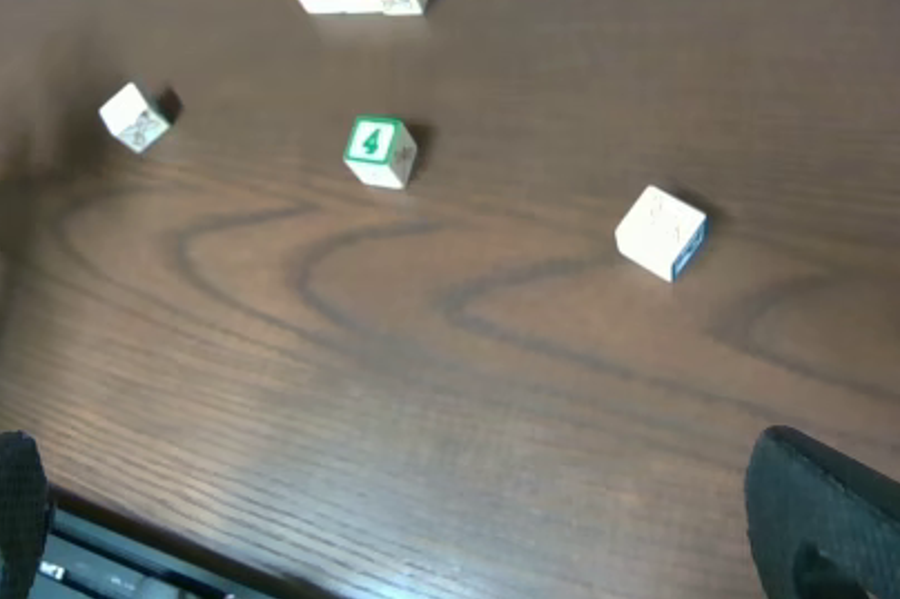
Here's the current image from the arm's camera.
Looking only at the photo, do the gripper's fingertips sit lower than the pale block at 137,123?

Yes.

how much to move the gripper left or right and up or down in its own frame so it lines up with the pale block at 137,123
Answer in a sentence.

Go 17.3 cm left and 7.3 cm down.

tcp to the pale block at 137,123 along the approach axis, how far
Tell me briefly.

Around 40.5 cm to go.

